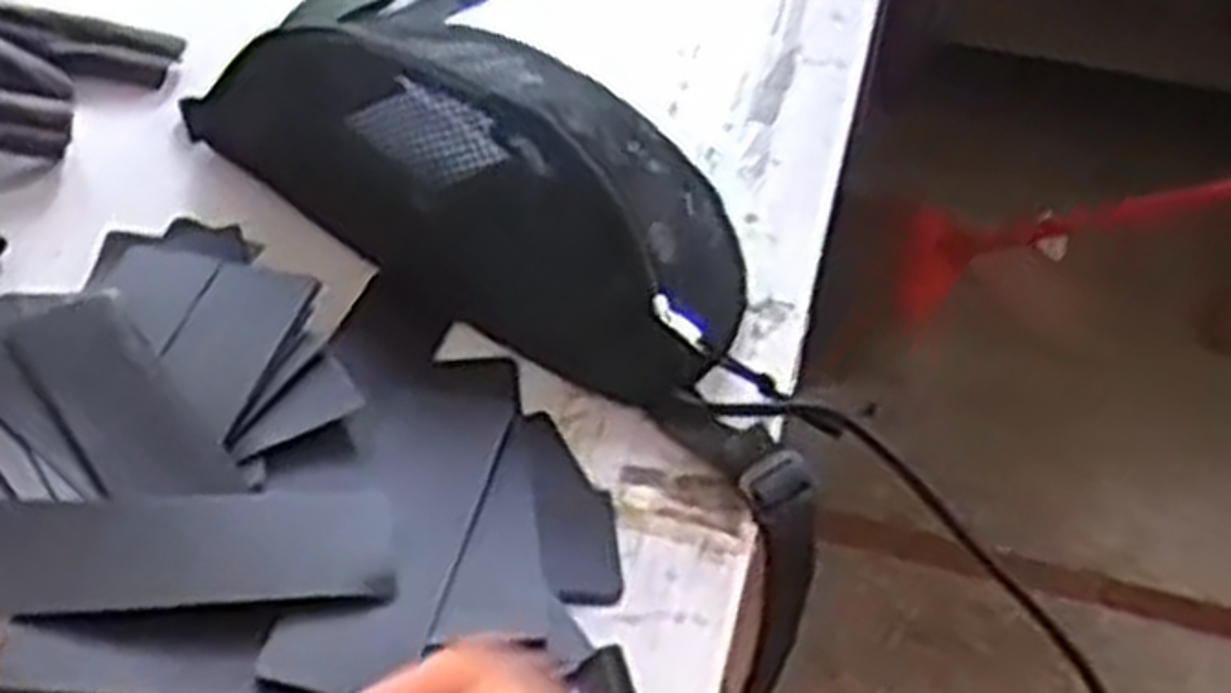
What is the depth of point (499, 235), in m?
0.62
